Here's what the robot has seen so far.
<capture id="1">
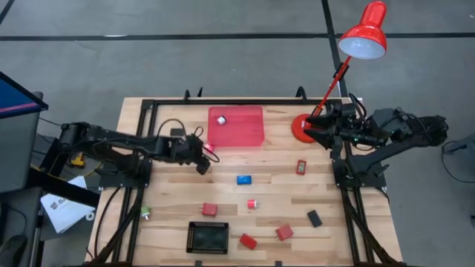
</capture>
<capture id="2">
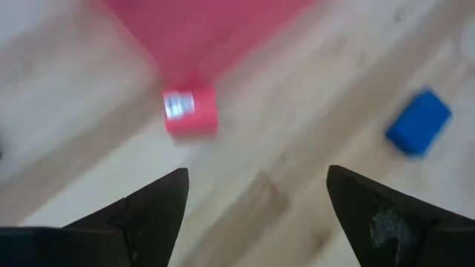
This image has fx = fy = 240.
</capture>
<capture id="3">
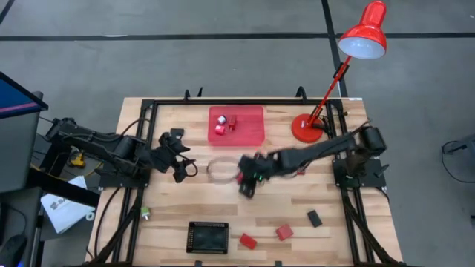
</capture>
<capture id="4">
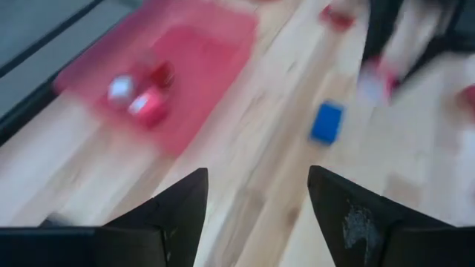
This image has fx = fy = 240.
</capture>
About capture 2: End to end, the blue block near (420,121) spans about 6.6 cm.
